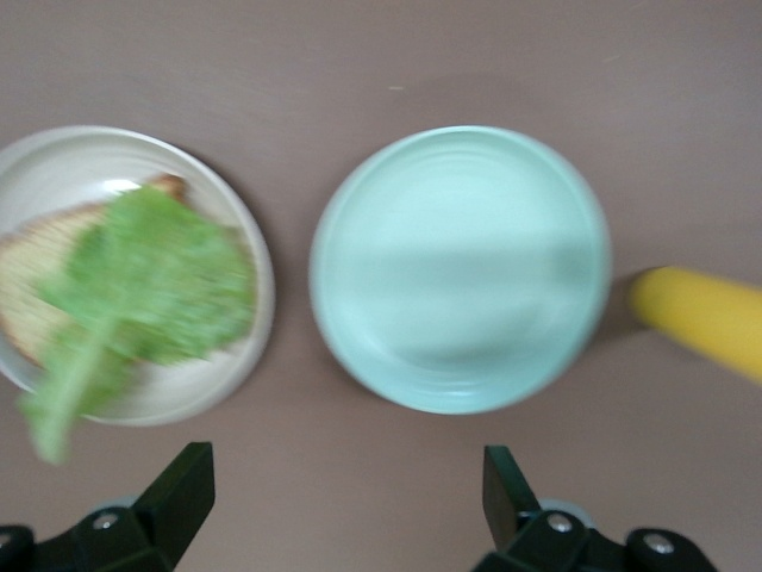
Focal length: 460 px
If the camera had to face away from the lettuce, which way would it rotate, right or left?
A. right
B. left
A
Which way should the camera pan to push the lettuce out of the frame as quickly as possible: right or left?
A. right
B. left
A
